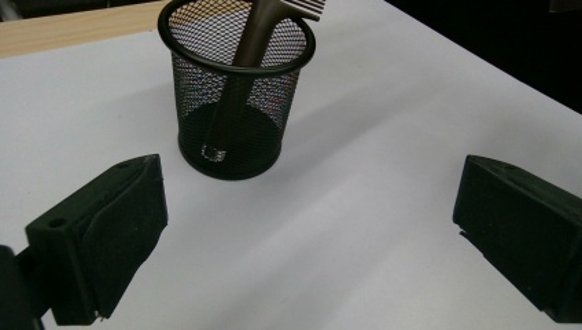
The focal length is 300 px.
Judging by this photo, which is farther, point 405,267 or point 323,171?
point 323,171

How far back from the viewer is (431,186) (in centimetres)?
26.2

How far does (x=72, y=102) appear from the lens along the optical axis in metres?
0.240

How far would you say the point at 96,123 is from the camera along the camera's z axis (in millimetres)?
232

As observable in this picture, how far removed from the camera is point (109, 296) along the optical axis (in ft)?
0.211

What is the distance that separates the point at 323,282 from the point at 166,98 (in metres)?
0.202

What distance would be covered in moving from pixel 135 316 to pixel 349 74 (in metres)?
0.305

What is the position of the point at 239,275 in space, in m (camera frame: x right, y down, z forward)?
(-0.031, 0.067, 0.182)

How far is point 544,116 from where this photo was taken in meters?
0.378

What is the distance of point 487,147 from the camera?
0.314 metres

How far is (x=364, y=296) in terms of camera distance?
0.623 ft

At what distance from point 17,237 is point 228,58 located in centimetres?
17.6

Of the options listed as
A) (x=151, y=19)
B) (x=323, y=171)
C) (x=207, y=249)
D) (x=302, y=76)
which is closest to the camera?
(x=207, y=249)

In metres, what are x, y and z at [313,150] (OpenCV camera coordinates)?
(0.020, -0.013, 0.260)

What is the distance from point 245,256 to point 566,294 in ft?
0.518

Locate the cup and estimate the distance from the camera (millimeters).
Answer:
(236,103), 169 millimeters

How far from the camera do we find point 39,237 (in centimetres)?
5.5

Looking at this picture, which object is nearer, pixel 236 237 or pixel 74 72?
pixel 236 237
